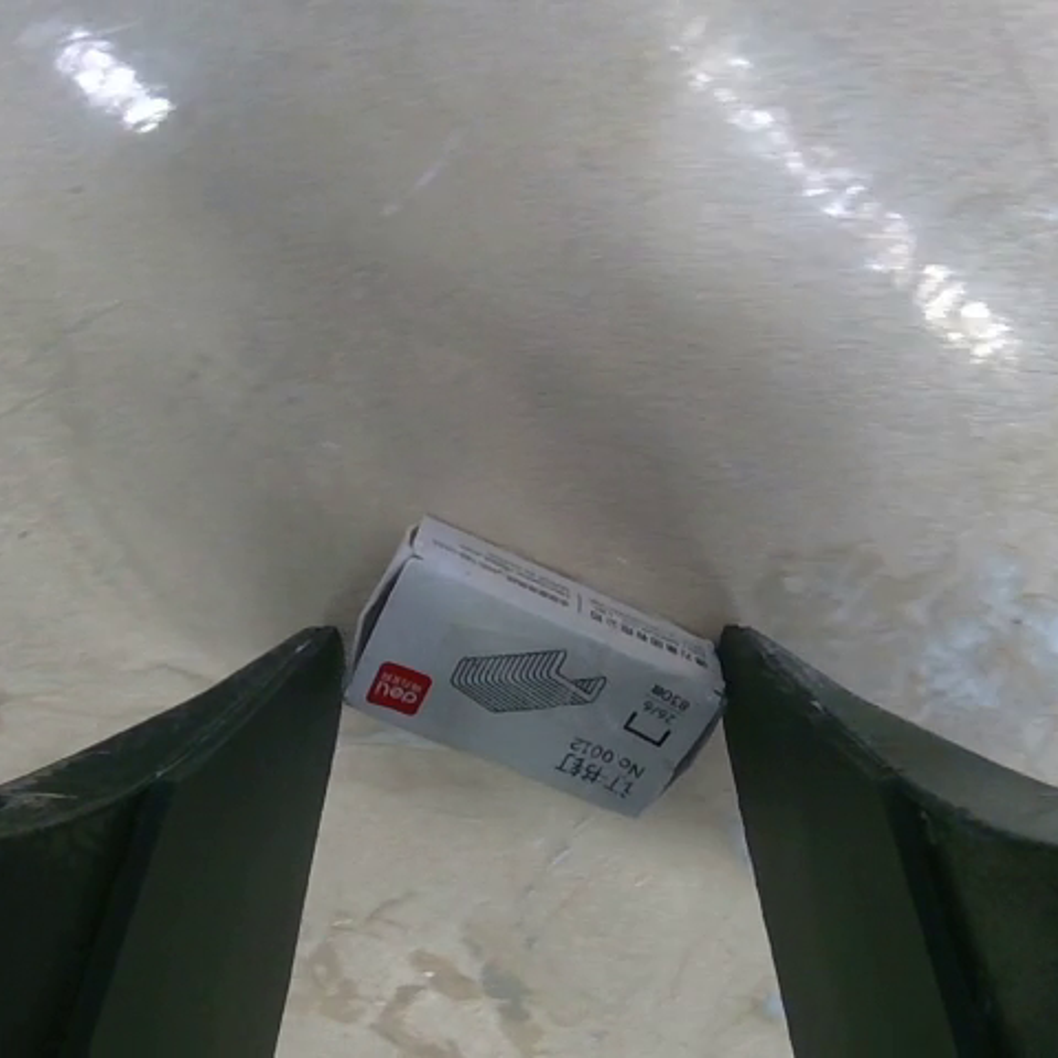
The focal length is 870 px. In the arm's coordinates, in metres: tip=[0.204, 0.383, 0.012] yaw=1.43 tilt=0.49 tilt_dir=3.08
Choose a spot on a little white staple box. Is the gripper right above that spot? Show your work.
Little white staple box: at (532, 695)
Spot straight below the gripper: (529, 646)
Gap right in the image ≈ 0.001 m
Gap up in the image ≈ -0.001 m
Image right, in the arm's axes = (cos(yaw), sin(yaw)) = (cos(1.43), sin(1.43)) = (0.140, 0.990)
Image up, in the arm's axes = (-sin(yaw), cos(yaw)) = (-0.990, 0.140)
Move = gap right * image right + gap up * image up = 0.001 * (0.140, 0.990) + (-0.001) * (-0.990, 0.140) = (0.001, 0.001) m
Target = tip + move = (0.204, 0.383) + (0.001, 0.001) = (0.205, 0.384) m
Distance to move = sqrt(0.001^2 + 0.001^2) = 0.001 m
Lined up (within 0.02 m)? 0.001 < 0.02, so yes
